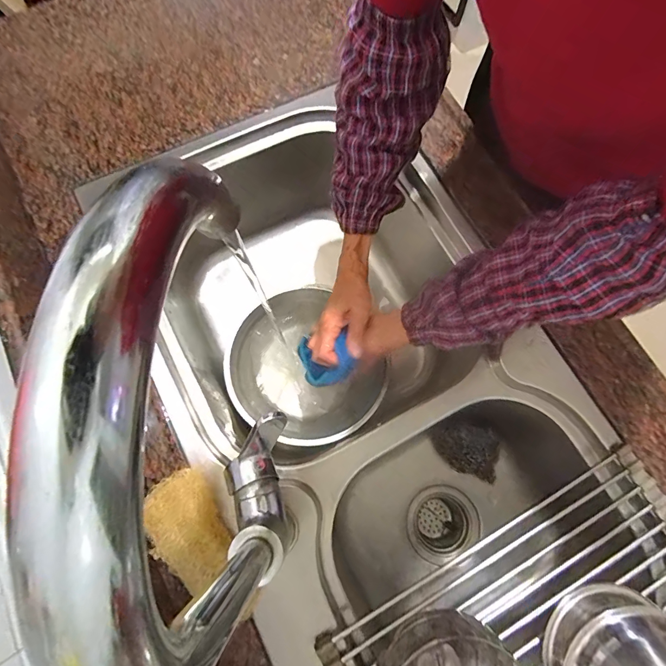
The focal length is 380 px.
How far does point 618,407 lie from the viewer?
0.424 meters

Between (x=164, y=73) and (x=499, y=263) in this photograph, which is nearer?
(x=499, y=263)

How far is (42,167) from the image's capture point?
1.582 feet

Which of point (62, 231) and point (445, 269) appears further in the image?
point (445, 269)

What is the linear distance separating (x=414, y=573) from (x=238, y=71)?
0.749m

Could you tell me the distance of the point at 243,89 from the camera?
52.8 centimetres

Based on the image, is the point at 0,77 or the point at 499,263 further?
the point at 0,77

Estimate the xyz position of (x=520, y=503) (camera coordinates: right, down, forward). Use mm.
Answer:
(264, 240, 538)

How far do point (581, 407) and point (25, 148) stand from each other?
0.748 metres

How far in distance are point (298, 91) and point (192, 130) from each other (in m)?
0.154

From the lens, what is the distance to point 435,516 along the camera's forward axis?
625 millimetres

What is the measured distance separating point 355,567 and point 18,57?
856mm

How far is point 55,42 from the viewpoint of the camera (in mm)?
536

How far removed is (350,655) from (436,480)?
30.1 centimetres

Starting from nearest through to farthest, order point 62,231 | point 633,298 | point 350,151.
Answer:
point 633,298
point 350,151
point 62,231

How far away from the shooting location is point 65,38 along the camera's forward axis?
1.760 feet

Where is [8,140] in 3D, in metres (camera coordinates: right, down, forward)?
(-0.413, -0.246, 0.488)

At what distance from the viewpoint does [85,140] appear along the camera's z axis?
498 mm

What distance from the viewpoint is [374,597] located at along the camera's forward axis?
525 mm

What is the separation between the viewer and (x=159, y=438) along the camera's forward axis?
0.404 meters

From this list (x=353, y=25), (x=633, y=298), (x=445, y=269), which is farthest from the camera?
(x=445, y=269)

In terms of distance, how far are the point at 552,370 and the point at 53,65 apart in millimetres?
759

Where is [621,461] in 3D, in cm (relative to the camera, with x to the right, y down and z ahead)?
(30.6, 13.6, 40.5)
